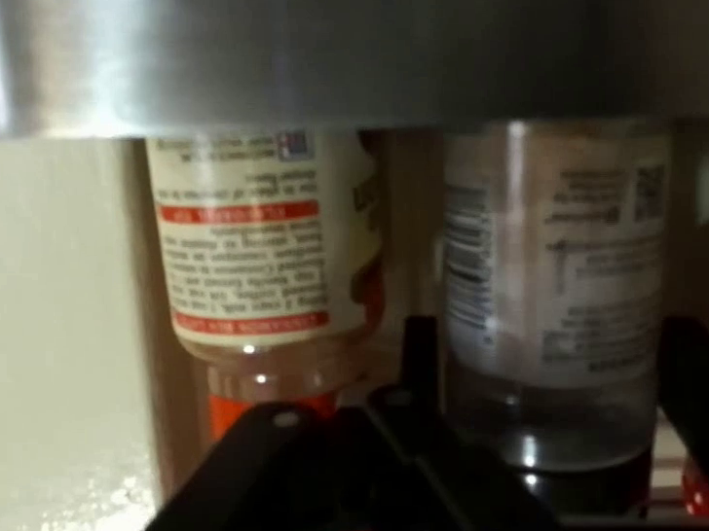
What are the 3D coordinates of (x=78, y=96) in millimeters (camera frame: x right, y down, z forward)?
(-34, -21, 94)

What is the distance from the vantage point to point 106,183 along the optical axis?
156 mm

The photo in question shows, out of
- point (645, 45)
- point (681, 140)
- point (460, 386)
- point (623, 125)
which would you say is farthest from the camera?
point (681, 140)

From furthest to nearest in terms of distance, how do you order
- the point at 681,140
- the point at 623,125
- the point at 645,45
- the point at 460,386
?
the point at 681,140
the point at 460,386
the point at 623,125
the point at 645,45

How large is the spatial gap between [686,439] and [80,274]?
13.6 centimetres

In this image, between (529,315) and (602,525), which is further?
(529,315)

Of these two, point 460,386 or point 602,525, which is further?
point 460,386

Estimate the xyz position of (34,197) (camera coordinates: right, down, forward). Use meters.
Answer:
(-0.067, -0.014, 0.158)

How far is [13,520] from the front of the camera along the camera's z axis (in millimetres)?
180

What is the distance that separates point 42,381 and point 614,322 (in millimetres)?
126

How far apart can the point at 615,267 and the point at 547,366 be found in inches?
0.85

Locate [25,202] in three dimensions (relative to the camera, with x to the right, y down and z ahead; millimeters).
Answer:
(-69, -13, 158)

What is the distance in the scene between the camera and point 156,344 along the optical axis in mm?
164

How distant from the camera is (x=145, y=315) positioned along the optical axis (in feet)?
0.533

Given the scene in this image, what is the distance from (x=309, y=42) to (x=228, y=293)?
5.9 centimetres

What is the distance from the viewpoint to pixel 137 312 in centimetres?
16.2

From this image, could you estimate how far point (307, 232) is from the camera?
0.135 m

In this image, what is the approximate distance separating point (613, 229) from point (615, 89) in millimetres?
36

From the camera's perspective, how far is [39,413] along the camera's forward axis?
0.171m

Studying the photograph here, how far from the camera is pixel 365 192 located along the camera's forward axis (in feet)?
0.458

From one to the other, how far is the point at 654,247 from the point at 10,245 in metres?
0.133

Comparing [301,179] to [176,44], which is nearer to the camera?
[176,44]

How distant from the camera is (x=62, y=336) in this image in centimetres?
16.5
